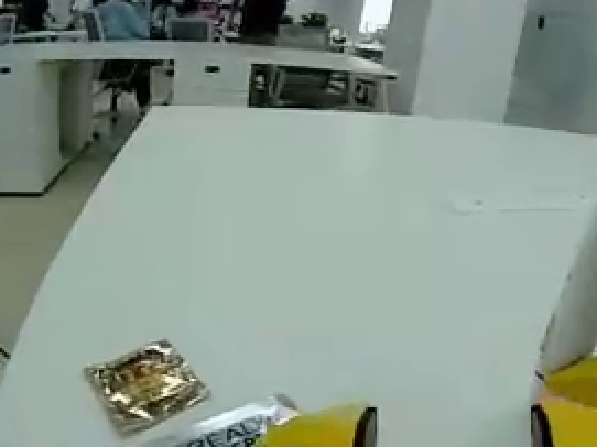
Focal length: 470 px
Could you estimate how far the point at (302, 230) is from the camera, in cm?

46.5 centimetres

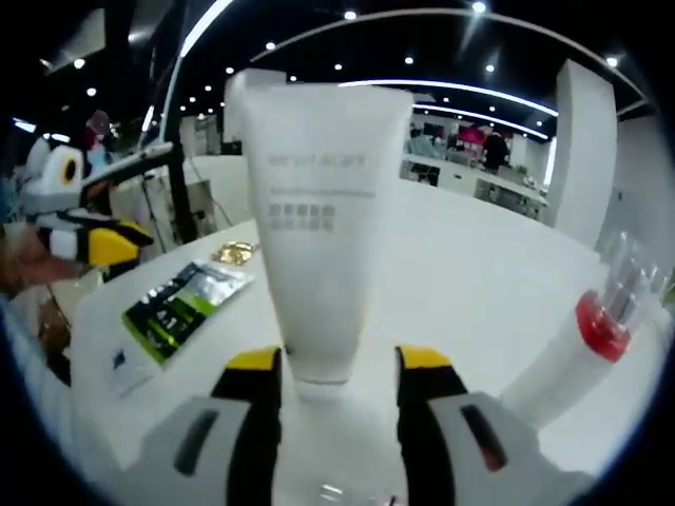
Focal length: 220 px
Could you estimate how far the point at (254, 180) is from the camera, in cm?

6.3 centimetres

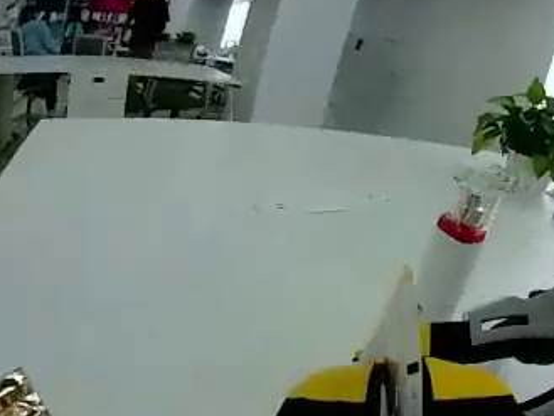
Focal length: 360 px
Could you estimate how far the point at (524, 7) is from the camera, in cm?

185.3 centimetres

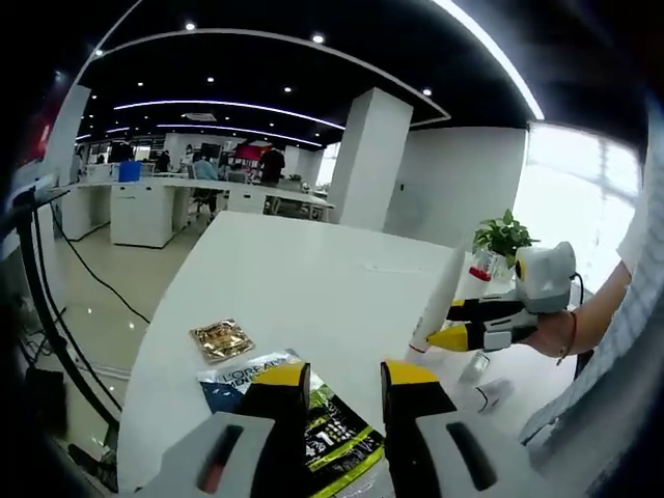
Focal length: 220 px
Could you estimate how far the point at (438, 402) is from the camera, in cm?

6.6 centimetres

